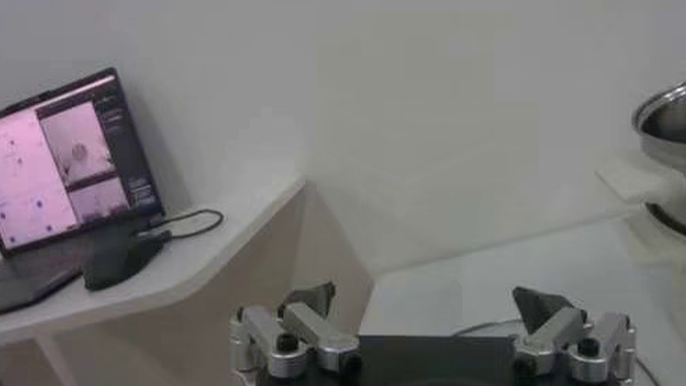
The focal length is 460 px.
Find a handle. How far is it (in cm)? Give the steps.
Pixel: (645, 181)
Edges: (599, 177), (683, 177)
Apparent size = 683 - 599 = 84 px
Physical size ≈ 6.4 cm
Depth = focal length · physical size / apparent size = 460 · 6.4 / 84 = 35.0 cm
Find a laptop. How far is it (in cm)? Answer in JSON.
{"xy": [52, 153], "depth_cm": 77.4}
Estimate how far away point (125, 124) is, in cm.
73.9
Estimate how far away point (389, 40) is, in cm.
68.5
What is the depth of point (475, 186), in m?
0.72
